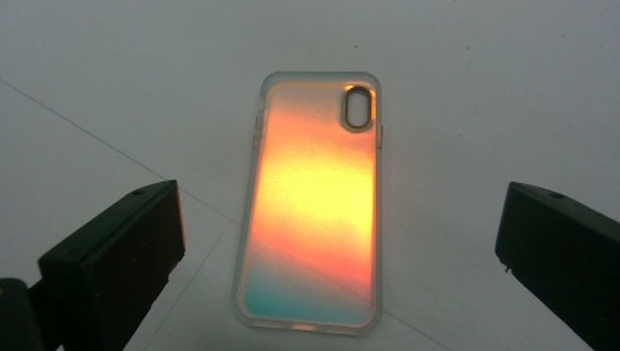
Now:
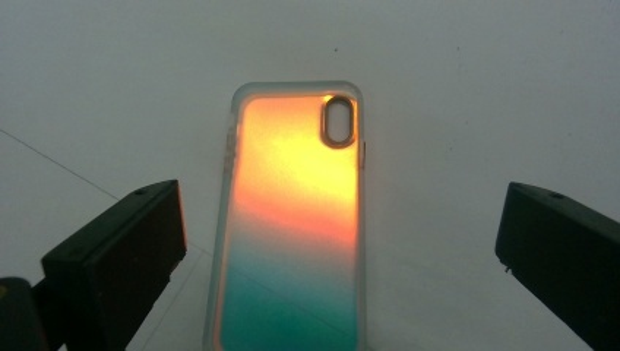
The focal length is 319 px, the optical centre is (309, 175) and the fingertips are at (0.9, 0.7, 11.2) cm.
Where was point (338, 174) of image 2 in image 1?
[357, 154]
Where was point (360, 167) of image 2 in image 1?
[378, 148]
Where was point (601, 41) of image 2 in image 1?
[601, 46]
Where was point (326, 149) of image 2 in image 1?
[346, 133]
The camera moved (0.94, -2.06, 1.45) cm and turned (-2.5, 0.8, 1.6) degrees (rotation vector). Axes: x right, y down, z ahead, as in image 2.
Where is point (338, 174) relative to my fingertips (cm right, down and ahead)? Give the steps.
In image 1: (357, 154)
Lens distortion: small
With the camera's turn undone = (357, 154) rotated by (2.5, -0.8, -1.6) degrees = (352, 139)
Parallax in y = 139 - 174 = -35 px
Pixels from centre = 139 - 175 = -36 px
Depth = (focal length × move down - pixels from centre × move ahead) / parallax = (319 × (-2.06) - (-36) × 1.45) / (-35) = (-657.14 - (-52.2)) / (-35) = -604.94 / (-35) = 17.3 cm
Right of the camera = (x - centre x) × depth / focal length = (338 - 309) × 17.3 / 319 = 1.6 cm
Down from the camera = (y - centre y) × depth / focal length = (174 - 175) × 17.3 / 319 = -0.1 cm
From the fingertips = (right, down, depth) - fingertips = (1.6, -0.1, 17.3) - (0.9, 0.7, 11.2) = (0.7, -0.8, 6.1) cm
If I closed now, would that point be between the fingertips? no
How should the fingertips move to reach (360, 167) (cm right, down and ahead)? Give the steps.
In image 1: (378, 148)
Lens distortion: small
With the camera's turn undone = (378, 148) rotated by (2.5, -0.8, -1.6) degrees = (373, 132)
Parallax in y = 132 - 167 = -35 px
Pixels from centre = 132 - 175 = -43 px
Depth = (focal length × move down - pixels from centre × move ahead) / parallax = (319 × (-2.06) - (-43) × 1.45) / (-35) = (-657.14 - (-62.35)) / (-35) = -594.79 / (-35) = 17.0 cm
Right of the camera = (x - centre x) × depth / focal length = (360 - 309) × 17.0 / 319 = 2.7 cm
Down from the camera = (y - centre y) × depth / focal length = (167 - 175) × 17.0 / 319 = -0.4 cm
From the fingertips = (right, down, depth) - fingertips = (2.7, -0.4, 17.0) - (0.9, 0.7, 11.2) = (1.8, -1.1, 5.8) cm
If I closed now, would that point be between the fingertips? no
